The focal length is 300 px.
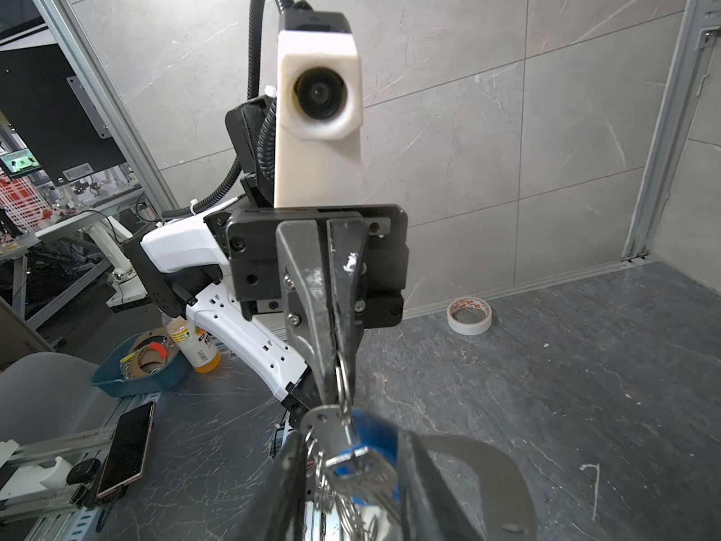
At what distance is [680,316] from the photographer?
57.1 cm

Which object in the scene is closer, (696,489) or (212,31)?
(696,489)

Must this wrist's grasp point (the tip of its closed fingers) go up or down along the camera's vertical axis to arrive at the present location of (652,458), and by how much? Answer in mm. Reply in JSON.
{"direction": "down", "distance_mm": 182}

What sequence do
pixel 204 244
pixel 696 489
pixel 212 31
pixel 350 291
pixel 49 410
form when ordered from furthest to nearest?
pixel 49 410 → pixel 212 31 → pixel 696 489 → pixel 204 244 → pixel 350 291

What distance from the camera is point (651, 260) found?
2.333ft

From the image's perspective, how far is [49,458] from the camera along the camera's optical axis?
0.61 meters

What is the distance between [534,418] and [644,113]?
605 millimetres

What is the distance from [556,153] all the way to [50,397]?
4.665ft

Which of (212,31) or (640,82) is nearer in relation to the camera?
(212,31)

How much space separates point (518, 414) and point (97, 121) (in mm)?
1004

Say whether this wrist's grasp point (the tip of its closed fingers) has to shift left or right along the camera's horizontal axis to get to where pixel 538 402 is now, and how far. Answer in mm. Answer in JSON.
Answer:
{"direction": "right", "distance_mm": 292}

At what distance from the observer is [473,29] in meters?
0.53

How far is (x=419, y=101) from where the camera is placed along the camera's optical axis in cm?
58.1

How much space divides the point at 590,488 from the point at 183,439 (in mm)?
678

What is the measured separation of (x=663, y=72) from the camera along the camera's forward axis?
590 millimetres

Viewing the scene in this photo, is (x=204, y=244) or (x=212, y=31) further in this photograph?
(x=212, y=31)

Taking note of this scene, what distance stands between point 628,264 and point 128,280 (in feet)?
5.09

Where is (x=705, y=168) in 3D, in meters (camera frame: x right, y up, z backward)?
(0.653, 0.181, -0.597)

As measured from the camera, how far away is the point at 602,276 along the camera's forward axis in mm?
691

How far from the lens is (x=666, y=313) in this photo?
22.94 inches

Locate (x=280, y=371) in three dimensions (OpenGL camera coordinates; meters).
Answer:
(-0.122, -0.141, -0.450)

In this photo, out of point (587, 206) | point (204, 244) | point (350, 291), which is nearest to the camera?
point (350, 291)

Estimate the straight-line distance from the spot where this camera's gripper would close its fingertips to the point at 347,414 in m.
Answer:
0.009

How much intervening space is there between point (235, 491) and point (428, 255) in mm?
584

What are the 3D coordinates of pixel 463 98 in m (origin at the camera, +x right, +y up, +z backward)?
(0.195, 0.307, -0.585)

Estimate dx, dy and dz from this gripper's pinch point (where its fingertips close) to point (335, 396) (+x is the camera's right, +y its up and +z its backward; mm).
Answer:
(-5, 9, -12)

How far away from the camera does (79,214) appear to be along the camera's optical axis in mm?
731
